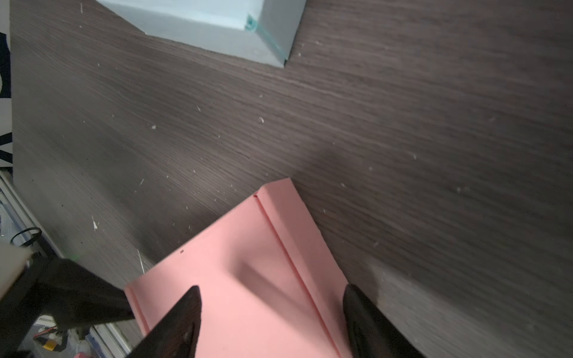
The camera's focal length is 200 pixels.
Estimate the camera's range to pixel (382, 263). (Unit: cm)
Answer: That's 11.5 cm.
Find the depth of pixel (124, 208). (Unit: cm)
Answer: Close to 23.1 cm.
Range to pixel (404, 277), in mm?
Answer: 111 mm, roughly.
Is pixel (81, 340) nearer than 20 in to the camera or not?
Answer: Yep
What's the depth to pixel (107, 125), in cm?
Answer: I'd say 23.0 cm.
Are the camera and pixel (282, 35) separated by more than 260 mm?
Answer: Nope
